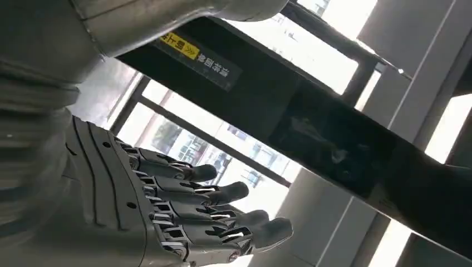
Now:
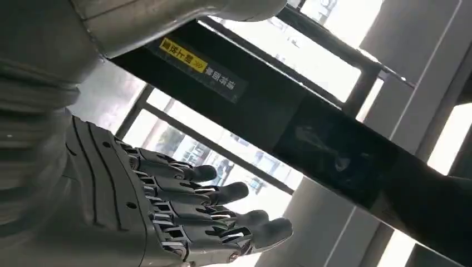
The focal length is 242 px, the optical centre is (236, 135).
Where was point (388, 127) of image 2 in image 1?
[386, 117]
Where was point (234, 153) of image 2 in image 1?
[232, 146]
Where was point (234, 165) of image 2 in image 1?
[231, 159]
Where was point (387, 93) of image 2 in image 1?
[385, 84]
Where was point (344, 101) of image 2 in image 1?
[341, 92]
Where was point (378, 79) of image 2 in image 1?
[376, 71]
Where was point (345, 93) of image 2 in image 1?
[342, 86]
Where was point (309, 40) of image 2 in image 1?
[306, 32]
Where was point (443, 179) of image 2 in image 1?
[441, 168]
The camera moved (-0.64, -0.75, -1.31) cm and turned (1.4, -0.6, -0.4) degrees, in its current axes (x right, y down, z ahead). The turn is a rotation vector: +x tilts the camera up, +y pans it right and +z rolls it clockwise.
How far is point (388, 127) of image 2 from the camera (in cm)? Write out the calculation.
Match in image 1: (386, 117)
Lens distortion: small
With the camera's turn undone = (386, 117) rotated by (-1.4, 0.6, 0.4) degrees = (389, 124)
Shift in y = 124 - 127 = -3 px, too small to triangulate
Depth ≈ 284.5 cm
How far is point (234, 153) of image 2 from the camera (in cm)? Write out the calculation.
Match in image 1: (232, 146)
Lens distortion: small
With the camera's turn undone = (232, 146) rotated by (-1.4, 0.6, 0.4) degrees = (234, 152)
Shift in y = 152 - 153 = -1 px, too small to triangulate
Depth ≈ 299.8 cm
